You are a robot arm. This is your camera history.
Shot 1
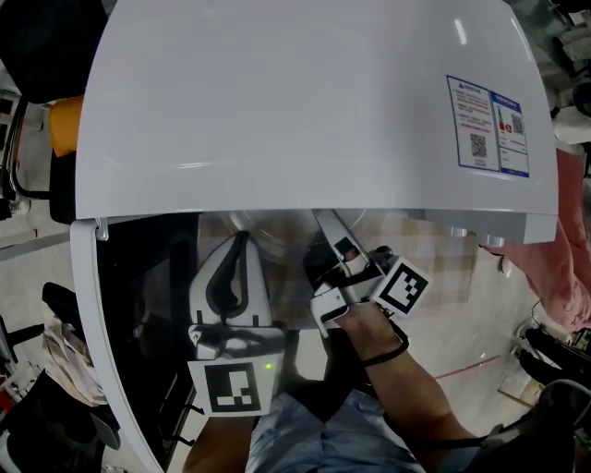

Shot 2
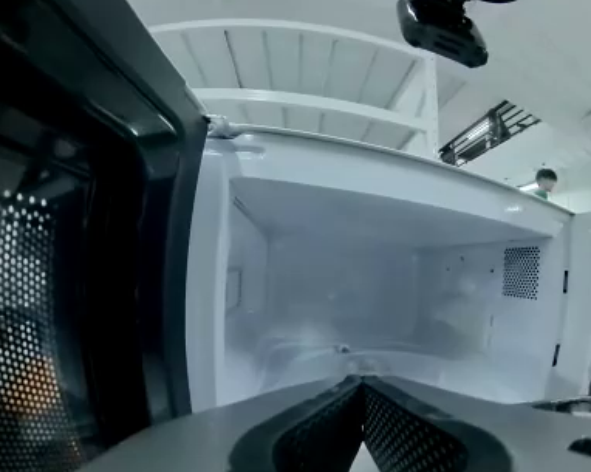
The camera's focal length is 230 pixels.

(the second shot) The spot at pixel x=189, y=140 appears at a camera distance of 4.2 in.
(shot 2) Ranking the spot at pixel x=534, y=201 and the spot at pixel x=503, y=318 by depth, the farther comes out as the spot at pixel x=503, y=318.
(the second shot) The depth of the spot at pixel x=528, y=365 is 5.2 in.
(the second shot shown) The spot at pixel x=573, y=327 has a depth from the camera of 4.4 in.
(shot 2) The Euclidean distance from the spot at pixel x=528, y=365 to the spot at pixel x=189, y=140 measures 12.7 in.
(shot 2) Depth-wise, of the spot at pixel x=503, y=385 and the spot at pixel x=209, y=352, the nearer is the spot at pixel x=209, y=352.
